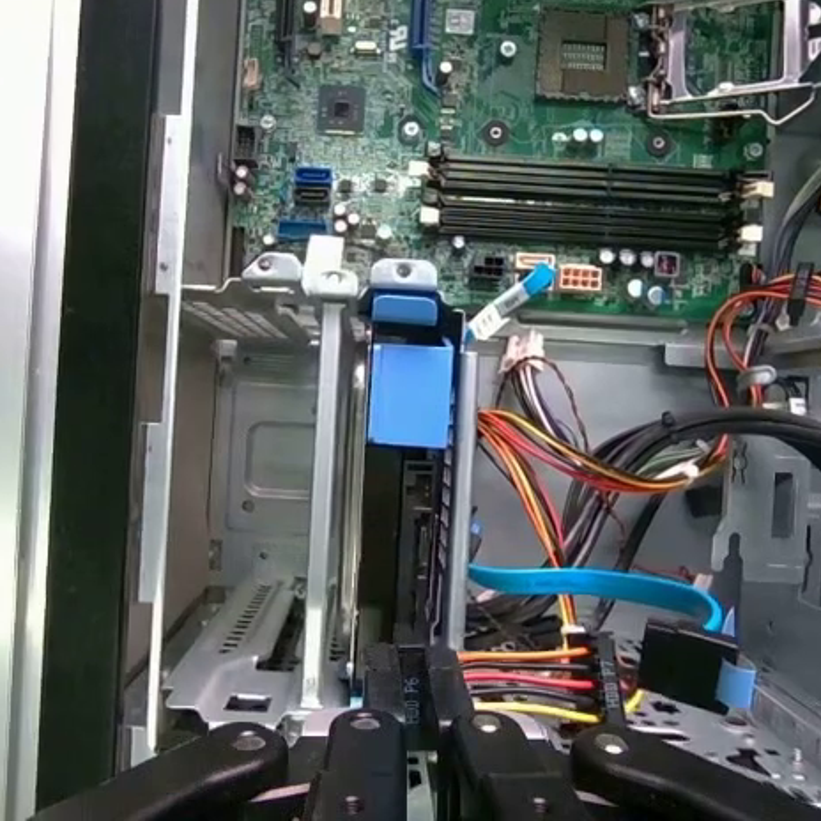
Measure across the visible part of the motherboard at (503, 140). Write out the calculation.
True size ≈ 24.0 cm
Edge pixels: (235, 134), (764, 146)
Apparent size = sqrt((764 - 235)^2 + (146 - 134)^2) = 529 px
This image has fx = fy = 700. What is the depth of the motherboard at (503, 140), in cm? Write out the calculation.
Depth = focal length * true size / apparent size = 700 * 24.0 / 529 = 31.8 cm
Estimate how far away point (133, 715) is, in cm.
17.2
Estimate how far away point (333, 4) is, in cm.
31.2
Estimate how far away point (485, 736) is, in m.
0.11
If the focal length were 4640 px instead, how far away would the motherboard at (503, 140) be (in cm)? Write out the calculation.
Depth = focal length * true size / apparent size = 4640 * 24.0 / 529 = 210.5 cm
